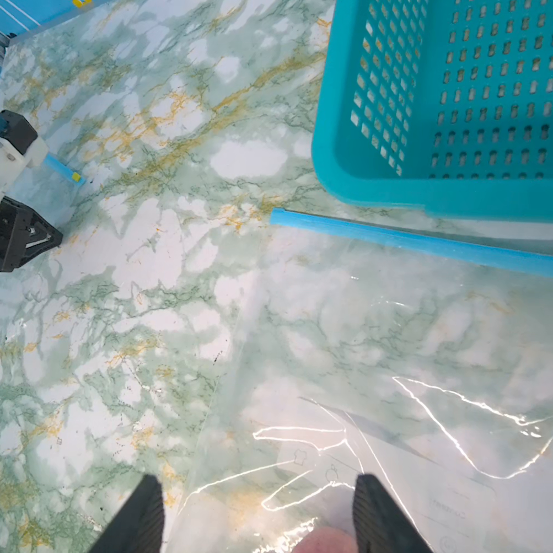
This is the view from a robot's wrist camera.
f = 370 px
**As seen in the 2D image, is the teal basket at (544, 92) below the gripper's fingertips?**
no

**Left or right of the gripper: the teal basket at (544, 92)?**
right

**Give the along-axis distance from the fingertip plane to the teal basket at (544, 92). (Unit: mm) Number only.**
209

